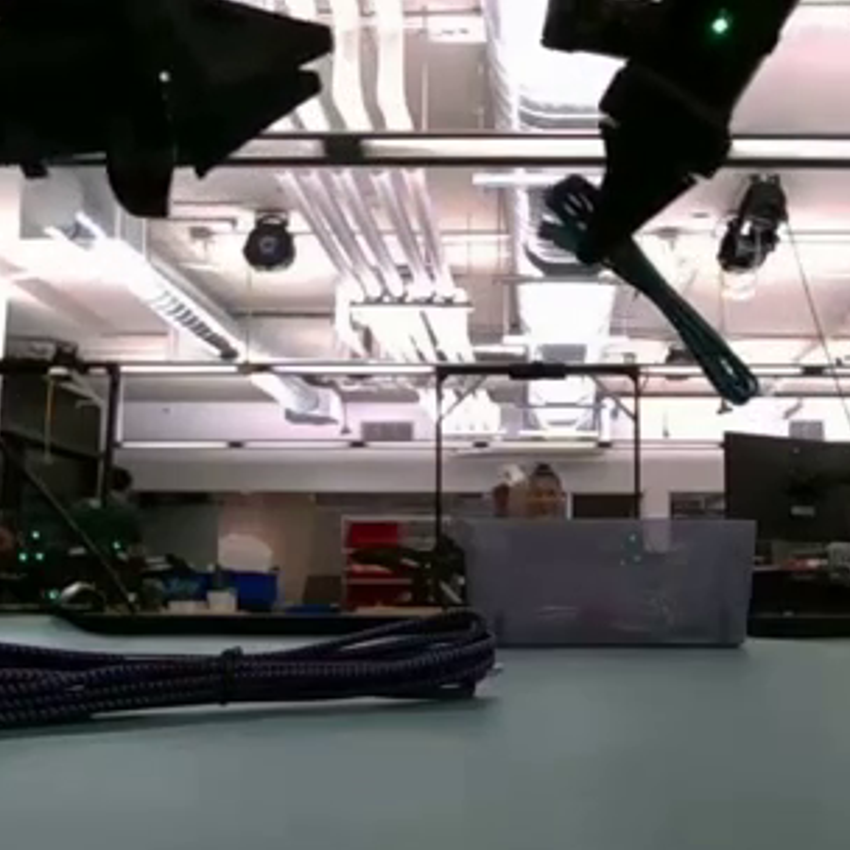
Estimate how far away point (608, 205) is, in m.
0.497
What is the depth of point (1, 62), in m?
0.372
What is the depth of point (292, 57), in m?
0.417
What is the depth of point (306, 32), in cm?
42.3
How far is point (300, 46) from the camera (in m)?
0.421
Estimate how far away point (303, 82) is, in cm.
46.6
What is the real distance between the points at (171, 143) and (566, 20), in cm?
20.5
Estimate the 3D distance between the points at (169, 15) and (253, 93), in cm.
12.5
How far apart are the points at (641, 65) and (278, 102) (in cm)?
18.8
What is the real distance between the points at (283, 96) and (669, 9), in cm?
19.7
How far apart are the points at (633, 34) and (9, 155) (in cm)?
29.2
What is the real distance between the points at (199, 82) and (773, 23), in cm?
27.3
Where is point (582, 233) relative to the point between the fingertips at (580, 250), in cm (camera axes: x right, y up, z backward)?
0.1, 0.6, 1.2
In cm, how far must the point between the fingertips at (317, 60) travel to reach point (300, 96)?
2.2
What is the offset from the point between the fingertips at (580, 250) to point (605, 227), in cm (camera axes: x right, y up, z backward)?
1.3, 0.8, 1.7
